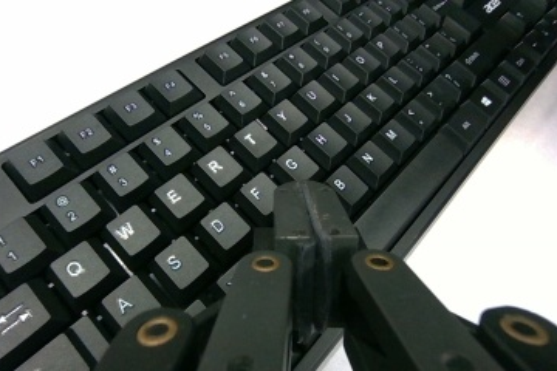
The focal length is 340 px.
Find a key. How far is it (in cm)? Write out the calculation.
Pixel: (19, 251)
Edges: (6, 227), (38, 272)
Apparent span = sqrt((38 - 6)**2 + (272 - 227)**2) = 55 px
Real span ~ 1.8 cm
Distance = focal length * real span / apparent span = 340 * 1.8 / 55 = 11.1 cm
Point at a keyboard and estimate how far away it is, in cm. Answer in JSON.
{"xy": [375, 116], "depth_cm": 15.5}
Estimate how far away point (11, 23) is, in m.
0.168
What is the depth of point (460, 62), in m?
0.182
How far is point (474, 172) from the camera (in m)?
0.175
